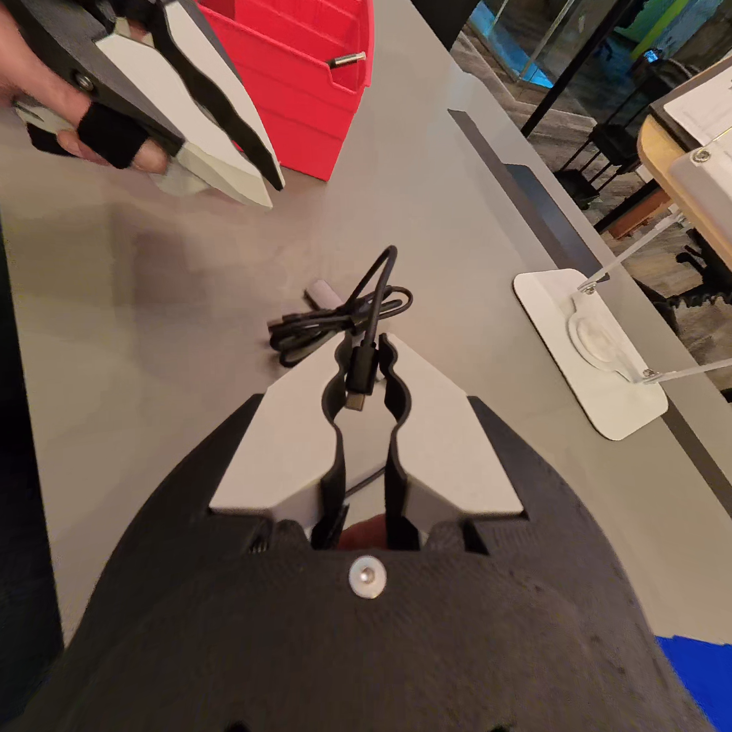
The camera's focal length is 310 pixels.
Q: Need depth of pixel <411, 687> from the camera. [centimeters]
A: 3.9
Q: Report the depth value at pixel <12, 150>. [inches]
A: 9.1
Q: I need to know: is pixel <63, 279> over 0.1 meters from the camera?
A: yes
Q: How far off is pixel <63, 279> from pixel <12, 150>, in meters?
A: 0.122
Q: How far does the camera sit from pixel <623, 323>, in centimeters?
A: 45.3
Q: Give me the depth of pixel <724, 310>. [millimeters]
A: 2468
